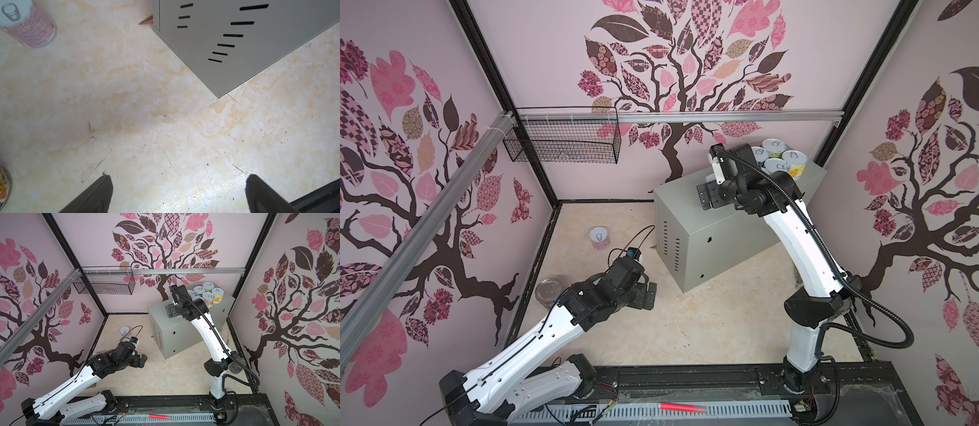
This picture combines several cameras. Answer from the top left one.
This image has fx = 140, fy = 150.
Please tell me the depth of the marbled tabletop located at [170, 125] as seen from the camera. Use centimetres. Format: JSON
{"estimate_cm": 29.4}
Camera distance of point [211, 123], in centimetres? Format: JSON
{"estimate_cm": 29.9}
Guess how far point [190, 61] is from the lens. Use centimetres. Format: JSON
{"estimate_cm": 29.0}
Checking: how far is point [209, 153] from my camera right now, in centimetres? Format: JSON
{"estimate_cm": 28.9}
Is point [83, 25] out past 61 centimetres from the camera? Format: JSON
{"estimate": false}
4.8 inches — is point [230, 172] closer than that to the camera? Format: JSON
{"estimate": false}
